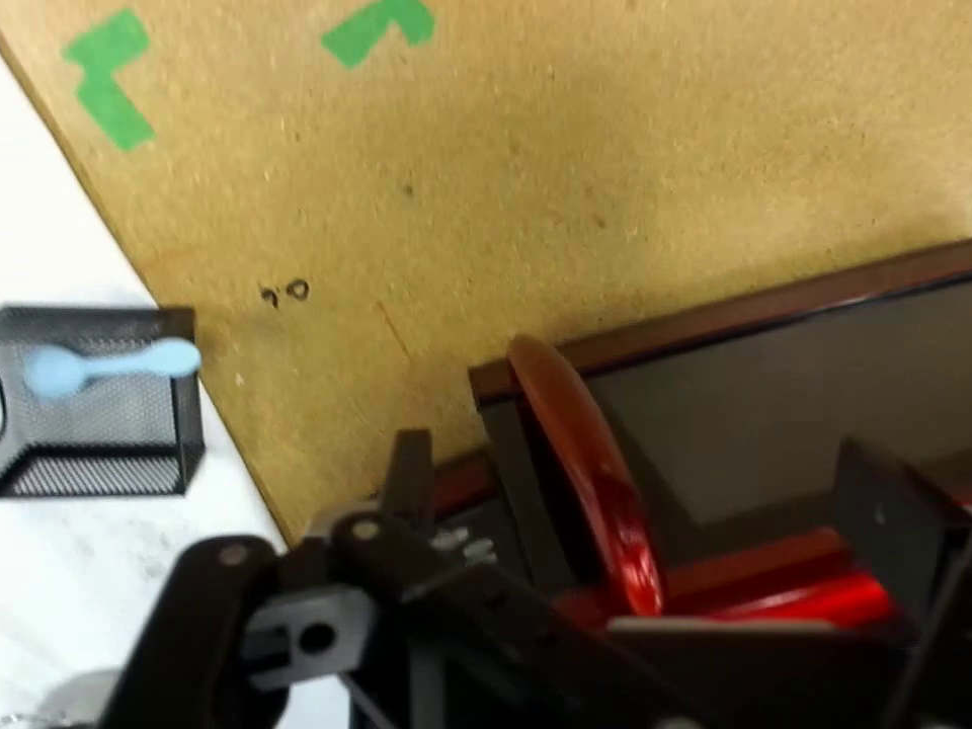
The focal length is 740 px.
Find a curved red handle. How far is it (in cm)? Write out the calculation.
Pixel: (573, 423)
Edge pixels: (571, 482), (622, 458)
Size in the image = sqrt((622 - 571)^2 + (482 - 458)^2) = 56 px
True size: about 2.3 cm
Distance = focal length * true size / size in the image = 740 * 2.3 / 56 = 30.4 cm
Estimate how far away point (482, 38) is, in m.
0.432
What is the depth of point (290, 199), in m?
0.447
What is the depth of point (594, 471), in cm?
29.8
